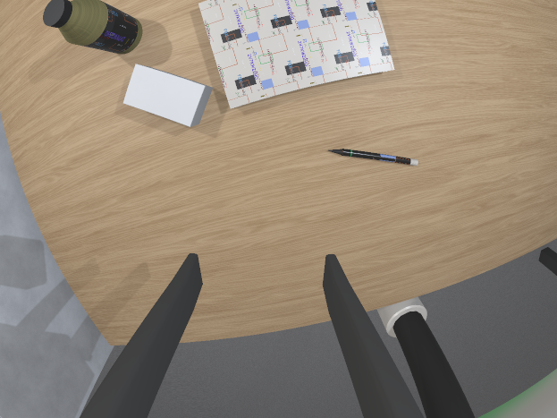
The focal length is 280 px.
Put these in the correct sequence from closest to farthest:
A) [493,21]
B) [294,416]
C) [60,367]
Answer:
1. [493,21]
2. [60,367]
3. [294,416]

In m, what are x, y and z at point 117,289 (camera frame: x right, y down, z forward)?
(-0.305, 0.152, 0.452)

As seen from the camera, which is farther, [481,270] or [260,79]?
[481,270]

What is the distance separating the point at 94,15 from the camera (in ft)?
0.627

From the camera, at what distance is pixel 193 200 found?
0.391 metres

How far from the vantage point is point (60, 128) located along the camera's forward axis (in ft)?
1.109

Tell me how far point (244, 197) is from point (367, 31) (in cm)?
27.9

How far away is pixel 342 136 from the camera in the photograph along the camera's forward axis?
36.2 centimetres

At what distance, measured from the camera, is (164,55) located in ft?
1.027

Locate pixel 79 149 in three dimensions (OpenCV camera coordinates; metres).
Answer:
(-0.313, -0.095, 0.353)

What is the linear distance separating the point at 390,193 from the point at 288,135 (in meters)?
0.175

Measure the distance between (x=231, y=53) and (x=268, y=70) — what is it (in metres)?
0.051

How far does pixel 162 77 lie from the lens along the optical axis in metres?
0.284

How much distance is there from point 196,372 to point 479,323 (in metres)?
2.153

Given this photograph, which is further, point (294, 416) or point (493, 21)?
point (294, 416)

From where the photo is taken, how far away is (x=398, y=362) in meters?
1.705

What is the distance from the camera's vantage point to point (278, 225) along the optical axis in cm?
40.9
